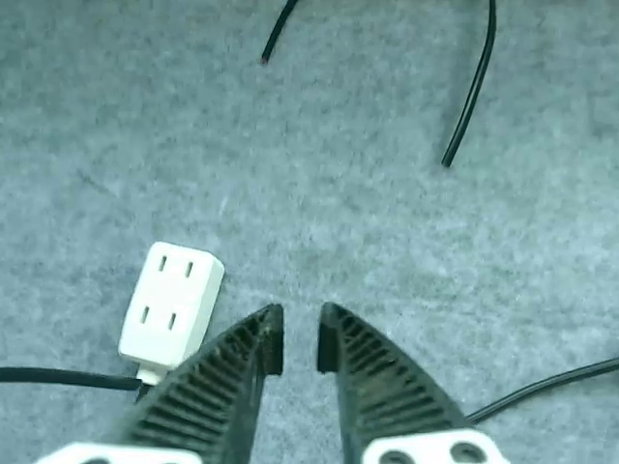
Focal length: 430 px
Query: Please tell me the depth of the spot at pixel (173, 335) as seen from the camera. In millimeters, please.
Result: 182 millimeters
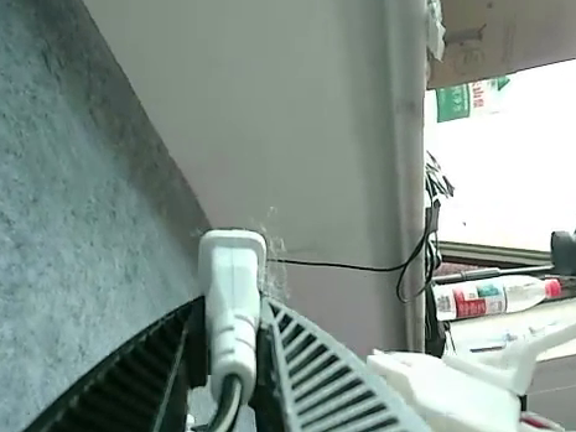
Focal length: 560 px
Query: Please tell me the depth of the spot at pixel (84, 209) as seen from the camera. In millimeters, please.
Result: 362 millimeters
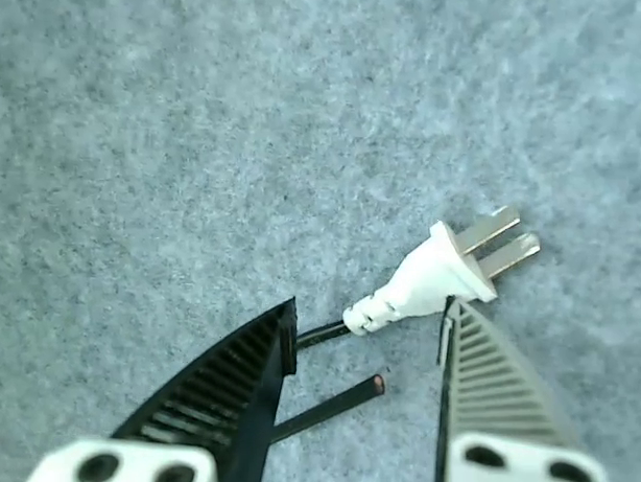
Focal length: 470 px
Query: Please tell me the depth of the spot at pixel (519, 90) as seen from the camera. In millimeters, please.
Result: 109 millimeters
